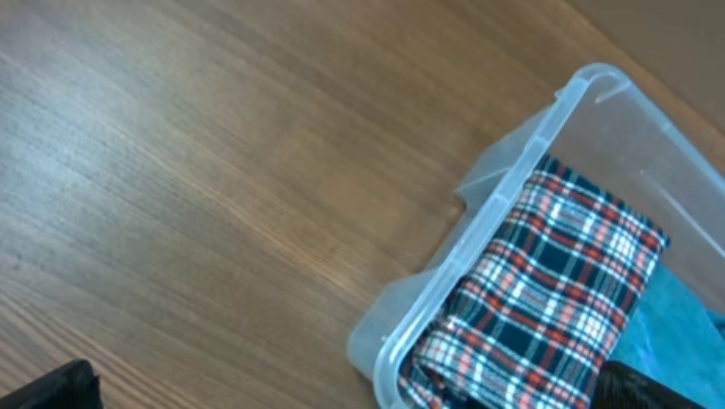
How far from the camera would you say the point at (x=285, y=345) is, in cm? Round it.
38 cm.
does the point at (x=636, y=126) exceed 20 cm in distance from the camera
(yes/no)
Yes.
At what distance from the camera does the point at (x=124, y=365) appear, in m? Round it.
0.35 m.
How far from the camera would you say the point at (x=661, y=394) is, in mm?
79 mm.
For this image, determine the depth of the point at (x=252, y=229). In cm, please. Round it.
39 cm.
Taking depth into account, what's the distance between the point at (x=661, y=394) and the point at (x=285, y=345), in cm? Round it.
33 cm.
